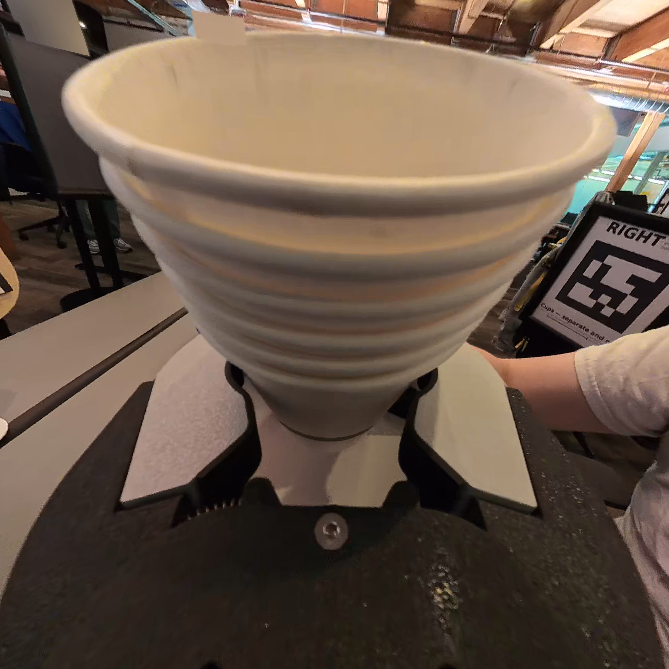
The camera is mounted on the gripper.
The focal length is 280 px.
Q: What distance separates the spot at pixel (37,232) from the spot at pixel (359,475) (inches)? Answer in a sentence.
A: Going straight from the spot at pixel (37,232) to the spot at pixel (359,475) covers 160.9 inches.
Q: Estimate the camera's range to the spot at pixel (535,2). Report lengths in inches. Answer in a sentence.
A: From the viewpoint of this photo, the spot at pixel (535,2) is 158.7 inches away.
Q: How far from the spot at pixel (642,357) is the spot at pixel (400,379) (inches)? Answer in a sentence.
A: In the real scene, the spot at pixel (400,379) and the spot at pixel (642,357) are separated by 16.0 inches, point to point.
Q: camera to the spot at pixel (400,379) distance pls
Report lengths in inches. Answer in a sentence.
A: From the lens, the spot at pixel (400,379) is about 3.0 inches away.
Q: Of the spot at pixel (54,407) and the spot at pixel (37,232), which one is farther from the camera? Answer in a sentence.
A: Comparing how far the spot at pixel (37,232) and the spot at pixel (54,407) are from the camera, the farther is the spot at pixel (37,232).
